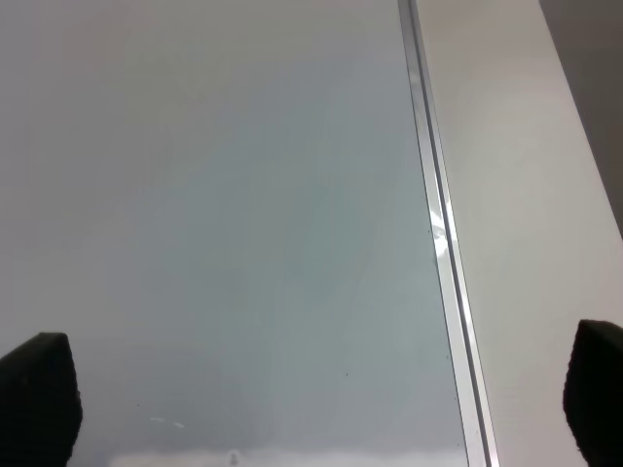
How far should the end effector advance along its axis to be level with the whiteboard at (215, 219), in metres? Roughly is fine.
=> 0.31 m
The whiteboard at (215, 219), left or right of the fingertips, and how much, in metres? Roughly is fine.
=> left 0.06 m
